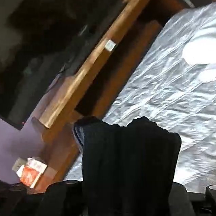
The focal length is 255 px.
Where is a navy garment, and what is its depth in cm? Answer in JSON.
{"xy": [131, 160], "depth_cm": 8.1}
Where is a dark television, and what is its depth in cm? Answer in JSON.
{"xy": [33, 18], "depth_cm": 101.4}
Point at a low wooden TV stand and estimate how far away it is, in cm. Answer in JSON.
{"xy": [100, 61], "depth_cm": 100.2}
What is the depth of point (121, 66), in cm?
103.0
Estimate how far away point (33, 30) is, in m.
1.022
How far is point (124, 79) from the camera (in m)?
1.008
